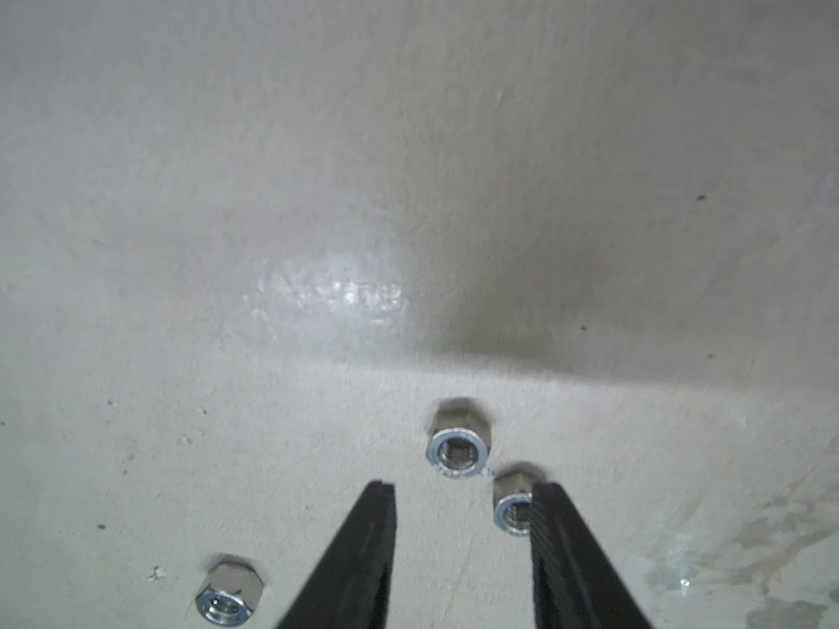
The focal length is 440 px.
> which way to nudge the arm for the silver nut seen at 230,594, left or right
Left
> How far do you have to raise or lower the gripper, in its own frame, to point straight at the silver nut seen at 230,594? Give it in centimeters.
7.9 centimeters down
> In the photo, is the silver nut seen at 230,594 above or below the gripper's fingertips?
Below
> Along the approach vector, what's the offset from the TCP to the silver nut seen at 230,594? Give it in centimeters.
Roughly 2.6 centimeters
